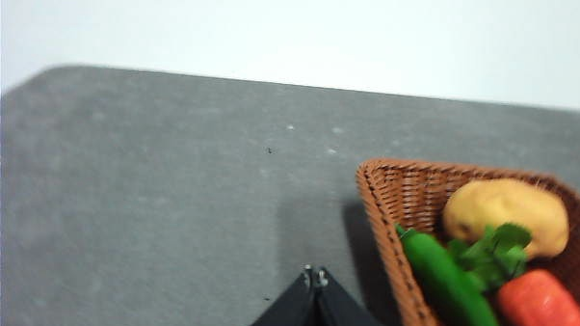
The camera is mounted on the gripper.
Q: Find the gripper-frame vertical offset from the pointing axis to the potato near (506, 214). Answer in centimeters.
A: down 5.9
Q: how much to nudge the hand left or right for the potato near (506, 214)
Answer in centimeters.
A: right 14.3
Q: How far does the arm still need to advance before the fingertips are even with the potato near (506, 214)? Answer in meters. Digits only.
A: 0.188
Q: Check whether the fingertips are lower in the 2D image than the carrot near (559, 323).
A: no
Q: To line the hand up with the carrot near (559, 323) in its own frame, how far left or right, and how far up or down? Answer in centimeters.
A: right 14.6, down 9.4
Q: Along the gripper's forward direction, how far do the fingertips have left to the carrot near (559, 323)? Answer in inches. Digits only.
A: 4.2
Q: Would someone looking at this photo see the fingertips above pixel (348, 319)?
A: yes
